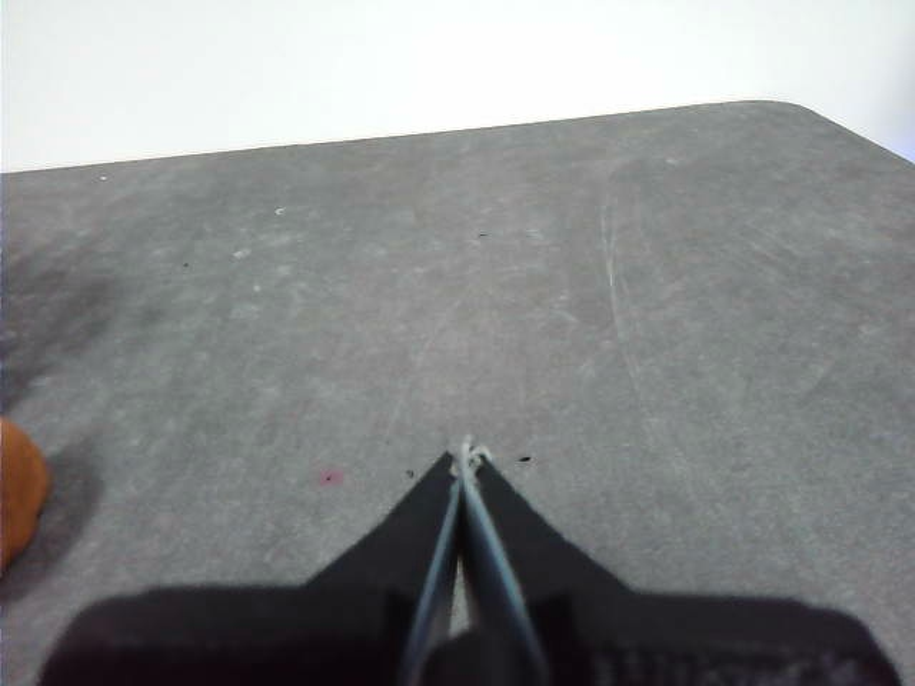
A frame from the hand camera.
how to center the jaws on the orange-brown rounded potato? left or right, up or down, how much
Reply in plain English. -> Needs 18.2 cm to the left and 7.3 cm down to point at the orange-brown rounded potato.
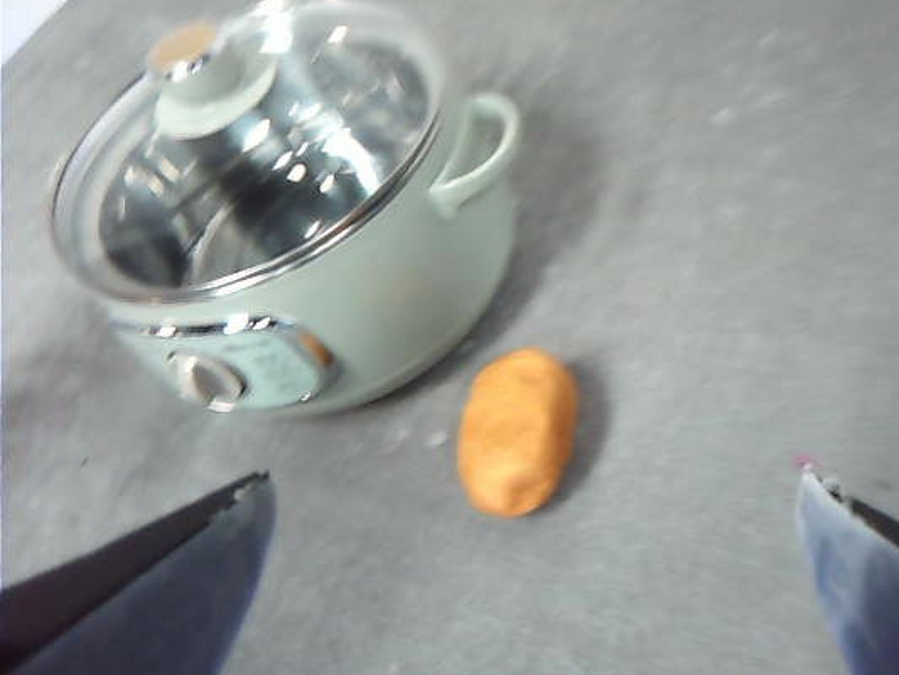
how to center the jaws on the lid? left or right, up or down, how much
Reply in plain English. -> Needs 17.8 cm to the left and 2.8 cm up to point at the lid.
